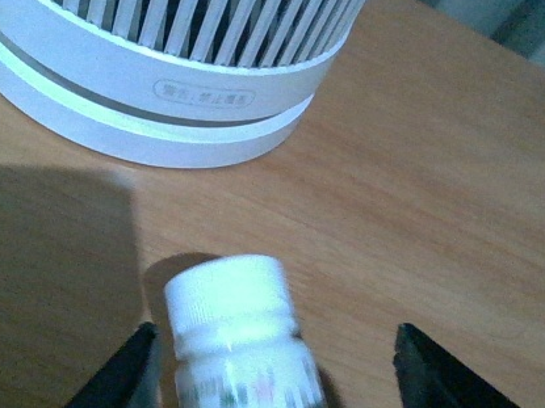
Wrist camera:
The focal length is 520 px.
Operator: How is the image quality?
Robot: The image is somewhat soft and grainy, with shadows on the wooden surface.
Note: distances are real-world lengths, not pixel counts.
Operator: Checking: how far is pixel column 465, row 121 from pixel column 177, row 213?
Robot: Around 19.7 centimetres
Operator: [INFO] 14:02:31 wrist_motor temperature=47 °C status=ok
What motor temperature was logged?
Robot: The logged wrist motor temperature was 47 °C.
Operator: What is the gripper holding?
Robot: Nothing yet
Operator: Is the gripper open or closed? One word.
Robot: Open
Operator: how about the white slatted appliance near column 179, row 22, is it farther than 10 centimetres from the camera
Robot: Yep
